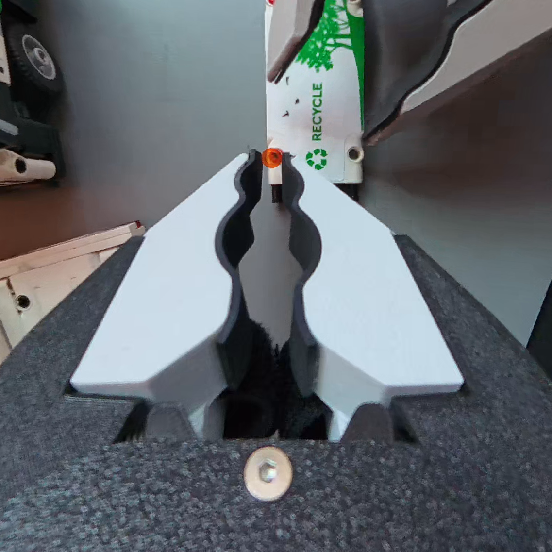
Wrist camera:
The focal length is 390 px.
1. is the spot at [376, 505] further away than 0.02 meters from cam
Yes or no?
Yes
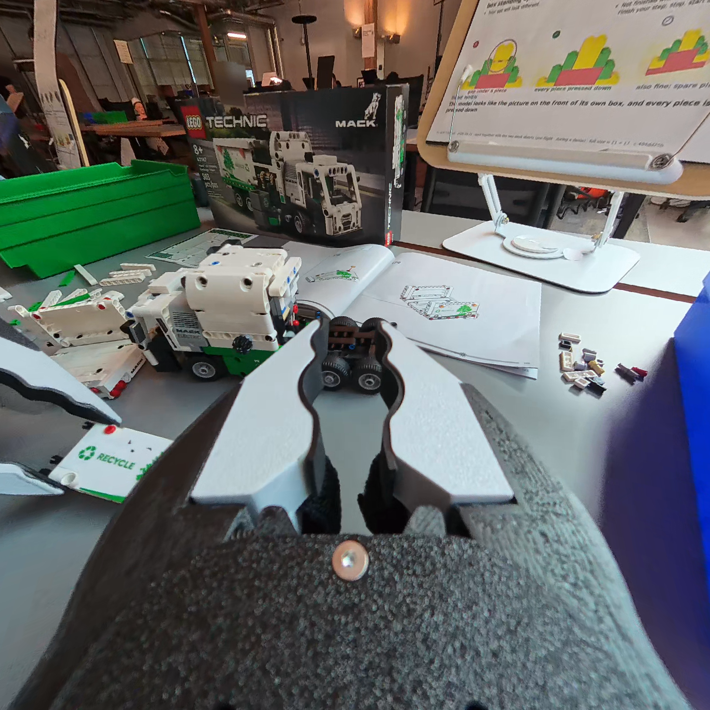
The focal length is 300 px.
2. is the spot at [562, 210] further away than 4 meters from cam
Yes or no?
No
